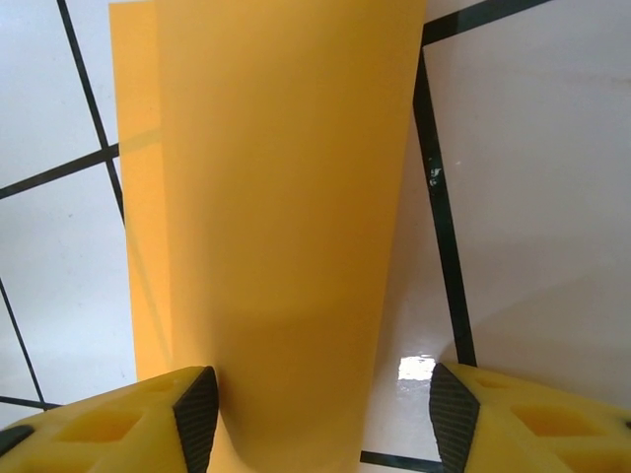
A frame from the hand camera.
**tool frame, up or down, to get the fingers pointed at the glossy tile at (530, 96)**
up

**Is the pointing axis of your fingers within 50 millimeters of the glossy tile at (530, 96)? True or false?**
False.

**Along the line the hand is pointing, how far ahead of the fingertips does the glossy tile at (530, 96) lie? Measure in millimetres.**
7

